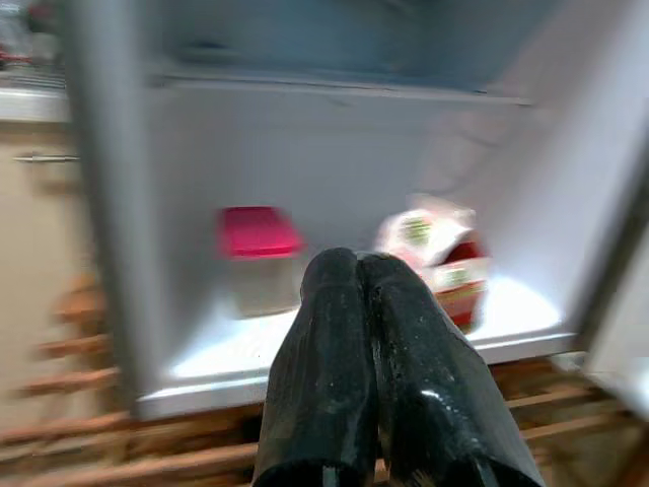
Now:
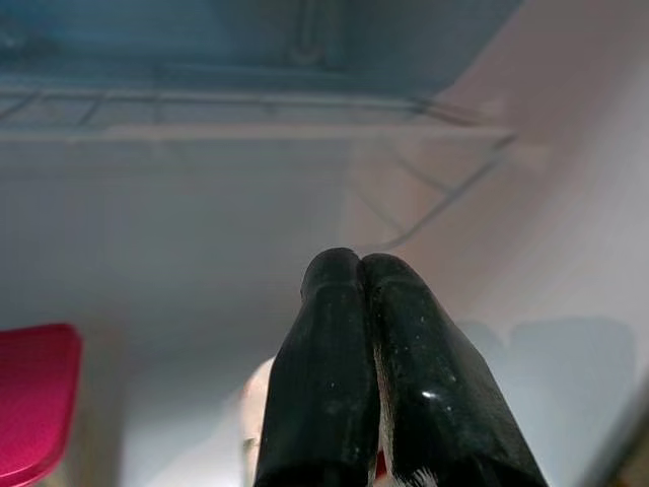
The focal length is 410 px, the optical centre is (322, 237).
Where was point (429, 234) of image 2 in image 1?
[480, 175]
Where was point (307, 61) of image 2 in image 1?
[393, 68]
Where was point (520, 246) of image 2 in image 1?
[537, 168]
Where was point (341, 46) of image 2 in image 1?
[416, 58]
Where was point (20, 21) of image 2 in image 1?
[230, 44]
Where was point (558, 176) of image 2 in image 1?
[557, 125]
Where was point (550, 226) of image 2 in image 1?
[553, 154]
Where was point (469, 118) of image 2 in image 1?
[506, 98]
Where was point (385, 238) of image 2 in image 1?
[449, 181]
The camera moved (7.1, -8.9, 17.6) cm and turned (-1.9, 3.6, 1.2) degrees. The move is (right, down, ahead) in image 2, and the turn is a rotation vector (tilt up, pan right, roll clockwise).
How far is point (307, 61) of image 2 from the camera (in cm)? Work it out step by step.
In image 1: (393, 68)
Lens distortion: small
With the camera's turn undone = (393, 68) rotated by (1.9, -3.6, -1.2) degrees = (364, 52)
Shift in x = 364 - 307 = 57 px
Pixels from centre = 364 - 322 = 42 px
Depth = (focal length * move right - pixels from centre * move ahead) / shift = (410 * 7.1 - 42 * 17.6) / 57 = (2911 - 739.2) / 57 = 2171.8 / 57 = 38.1 cm
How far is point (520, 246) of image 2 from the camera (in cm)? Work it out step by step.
In image 1: (537, 168)
Lens distortion: small
With the camera's turn undone = (537, 168) rotated by (1.9, -3.6, -1.2) degrees = (505, 152)
Shift in y = 152 - 246 = -94 px
Pixels from centre = 152 - 237 = -85 px
Depth = (focal length * move down - pixels from centre * move ahead) / shift = (410 * (-8.9) - (-85) * 17.6) / (-94) = (-3649 - (-1496)) / (-94) = -2153 / (-94) = 22.9 cm
